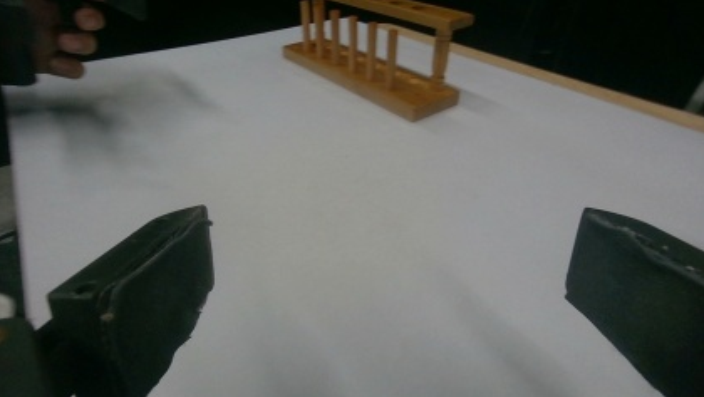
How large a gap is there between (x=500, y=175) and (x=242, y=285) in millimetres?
201

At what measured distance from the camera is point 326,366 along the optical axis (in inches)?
6.32

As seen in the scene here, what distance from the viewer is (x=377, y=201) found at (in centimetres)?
25.1

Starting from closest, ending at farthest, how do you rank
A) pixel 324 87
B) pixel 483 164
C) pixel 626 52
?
pixel 483 164 → pixel 324 87 → pixel 626 52

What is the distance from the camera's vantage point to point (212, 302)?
0.186 m

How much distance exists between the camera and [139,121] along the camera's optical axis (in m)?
0.342

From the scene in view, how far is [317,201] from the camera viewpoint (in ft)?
0.821

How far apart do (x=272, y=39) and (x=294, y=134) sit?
304 mm

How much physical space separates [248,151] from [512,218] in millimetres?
207

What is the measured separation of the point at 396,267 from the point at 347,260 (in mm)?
28

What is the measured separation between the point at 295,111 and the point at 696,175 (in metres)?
0.338

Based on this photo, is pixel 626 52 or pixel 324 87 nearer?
pixel 324 87

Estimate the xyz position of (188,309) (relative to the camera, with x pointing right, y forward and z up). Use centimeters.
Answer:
(-3.4, 7.6, -2.3)

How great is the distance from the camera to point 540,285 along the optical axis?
0.196m

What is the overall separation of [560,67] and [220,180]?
1.767 metres

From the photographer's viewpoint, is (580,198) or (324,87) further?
(324,87)

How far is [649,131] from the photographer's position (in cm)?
33.6

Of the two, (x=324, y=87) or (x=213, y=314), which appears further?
(x=324, y=87)

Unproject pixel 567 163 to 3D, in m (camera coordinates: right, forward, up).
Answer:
(0.173, 0.292, 0.028)

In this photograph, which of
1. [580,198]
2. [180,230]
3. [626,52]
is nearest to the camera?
[180,230]

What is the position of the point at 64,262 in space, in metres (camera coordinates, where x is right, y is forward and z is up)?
(-0.163, 0.205, -0.036)

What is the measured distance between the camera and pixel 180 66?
458 mm

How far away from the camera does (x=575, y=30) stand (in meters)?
1.514
